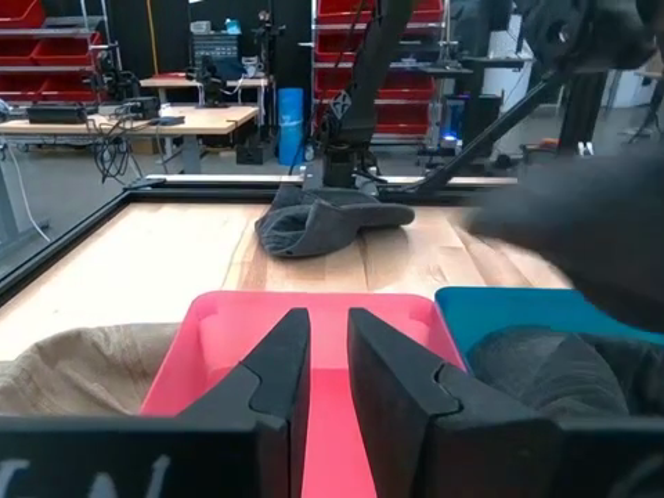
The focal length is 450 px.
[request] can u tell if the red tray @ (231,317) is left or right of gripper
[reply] Left.
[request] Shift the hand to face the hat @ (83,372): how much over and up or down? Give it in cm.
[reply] Left 16.2 centimetres, down 13.9 centimetres.
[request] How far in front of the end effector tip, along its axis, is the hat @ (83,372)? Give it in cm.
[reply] 18.2 centimetres.
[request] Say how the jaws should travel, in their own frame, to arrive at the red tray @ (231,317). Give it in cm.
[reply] Left 5.8 centimetres, down 11.8 centimetres, forward 23.0 centimetres.
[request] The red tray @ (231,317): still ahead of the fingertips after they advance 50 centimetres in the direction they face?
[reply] No.
